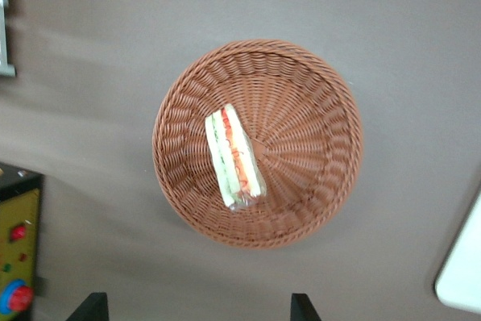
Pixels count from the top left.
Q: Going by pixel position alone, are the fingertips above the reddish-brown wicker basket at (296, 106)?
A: No
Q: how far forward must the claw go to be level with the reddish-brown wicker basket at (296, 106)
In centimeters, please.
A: Approximately 32.0 cm
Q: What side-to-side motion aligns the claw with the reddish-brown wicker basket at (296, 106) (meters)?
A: Right: 0.118 m
